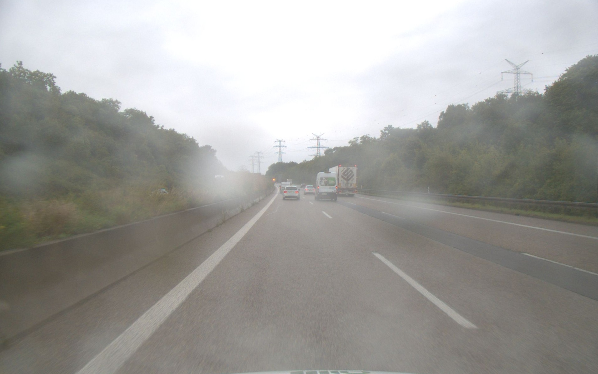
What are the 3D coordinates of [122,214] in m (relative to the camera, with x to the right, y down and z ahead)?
(-3.32, 0.54, 9.17)

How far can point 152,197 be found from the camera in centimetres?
1150

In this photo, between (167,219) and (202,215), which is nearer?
(167,219)

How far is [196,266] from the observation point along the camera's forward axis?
30.7 ft

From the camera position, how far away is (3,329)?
4.69 m

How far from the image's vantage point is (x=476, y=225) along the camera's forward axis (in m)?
19.5

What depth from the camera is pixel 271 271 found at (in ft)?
29.1

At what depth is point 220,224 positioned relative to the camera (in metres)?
18.4

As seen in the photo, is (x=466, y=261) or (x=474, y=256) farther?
(x=474, y=256)

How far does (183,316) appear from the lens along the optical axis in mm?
5863

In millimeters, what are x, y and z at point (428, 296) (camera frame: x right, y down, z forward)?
(1753, 1502, 7056)

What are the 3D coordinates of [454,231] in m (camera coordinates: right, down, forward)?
(5.22, 1.55, 17.40)

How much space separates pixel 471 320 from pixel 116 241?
555 centimetres

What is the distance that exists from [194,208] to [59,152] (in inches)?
2715

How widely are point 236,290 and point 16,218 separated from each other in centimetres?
300

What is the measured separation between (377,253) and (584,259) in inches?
173

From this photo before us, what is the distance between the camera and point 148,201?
11511 mm

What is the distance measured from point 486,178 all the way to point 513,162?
4.39 metres

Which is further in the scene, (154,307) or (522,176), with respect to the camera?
(522,176)

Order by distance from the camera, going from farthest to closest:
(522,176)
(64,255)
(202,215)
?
1. (522,176)
2. (202,215)
3. (64,255)

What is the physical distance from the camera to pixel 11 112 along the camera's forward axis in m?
75.3

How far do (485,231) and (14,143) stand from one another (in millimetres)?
70152

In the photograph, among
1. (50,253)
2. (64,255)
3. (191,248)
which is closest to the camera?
(50,253)
